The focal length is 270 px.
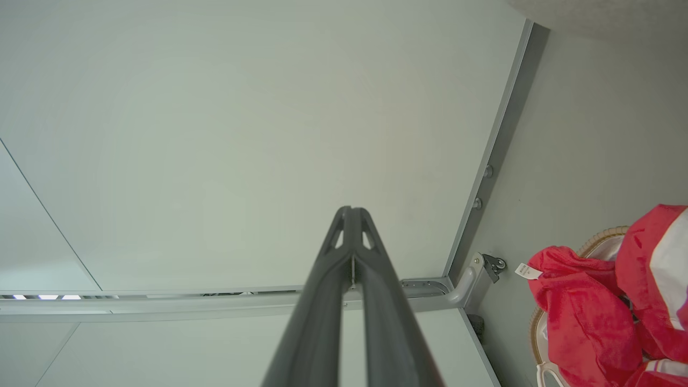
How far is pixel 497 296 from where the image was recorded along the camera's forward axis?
2.455 ft

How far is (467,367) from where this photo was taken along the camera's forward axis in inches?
26.07

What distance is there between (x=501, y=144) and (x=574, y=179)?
9.38 inches

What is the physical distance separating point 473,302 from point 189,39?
1.038 metres

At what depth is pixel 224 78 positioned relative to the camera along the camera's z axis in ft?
1.761

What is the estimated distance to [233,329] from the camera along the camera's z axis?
72.6 cm

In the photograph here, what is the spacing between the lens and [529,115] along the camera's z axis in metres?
0.617

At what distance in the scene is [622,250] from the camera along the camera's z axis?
0.280m

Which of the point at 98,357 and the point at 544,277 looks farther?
the point at 98,357

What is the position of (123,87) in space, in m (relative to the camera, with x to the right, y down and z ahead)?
(-0.448, -0.216, 0.518)

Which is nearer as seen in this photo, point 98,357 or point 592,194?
point 592,194

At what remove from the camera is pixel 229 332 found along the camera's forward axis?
0.718m

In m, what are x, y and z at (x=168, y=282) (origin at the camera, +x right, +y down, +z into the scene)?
(-0.559, 0.288, 0.827)

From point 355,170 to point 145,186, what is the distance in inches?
20.58

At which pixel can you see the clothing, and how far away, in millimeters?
(591, 306), 321 millimeters

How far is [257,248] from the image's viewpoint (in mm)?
783

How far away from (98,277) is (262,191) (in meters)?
0.613
